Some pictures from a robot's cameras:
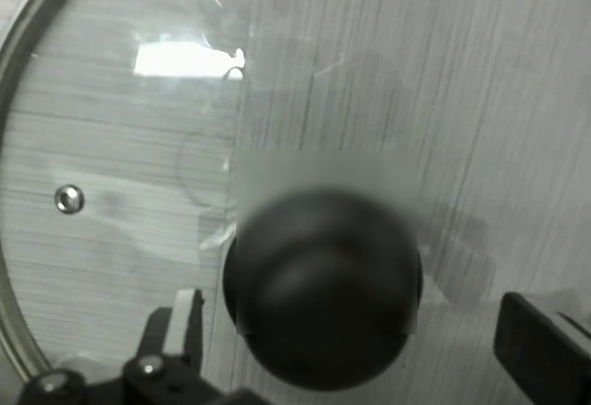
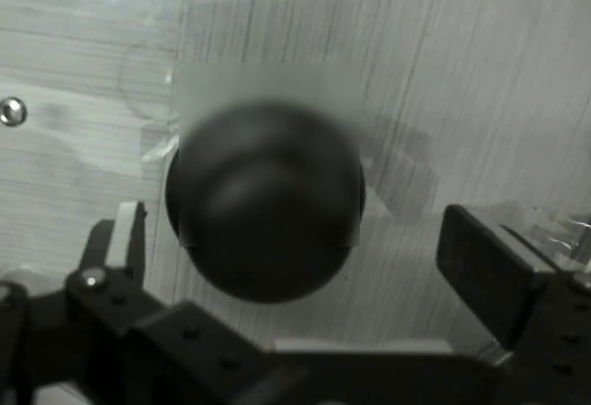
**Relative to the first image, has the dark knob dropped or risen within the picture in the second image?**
Risen

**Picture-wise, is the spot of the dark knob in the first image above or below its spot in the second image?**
Below

